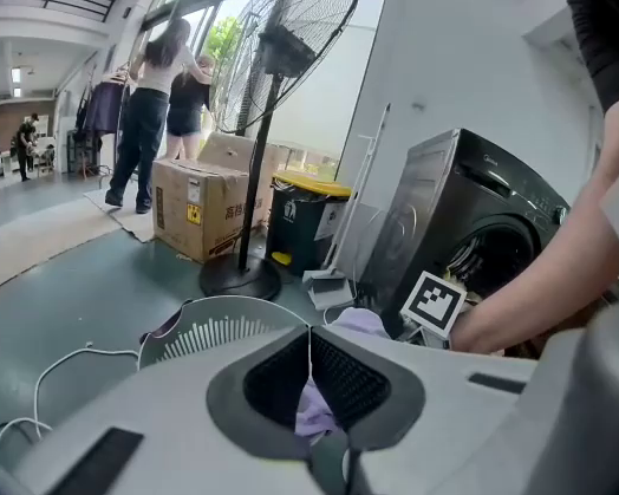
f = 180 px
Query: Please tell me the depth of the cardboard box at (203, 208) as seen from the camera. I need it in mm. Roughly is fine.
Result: 732
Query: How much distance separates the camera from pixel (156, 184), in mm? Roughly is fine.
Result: 769
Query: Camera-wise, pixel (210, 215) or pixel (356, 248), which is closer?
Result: pixel (210, 215)
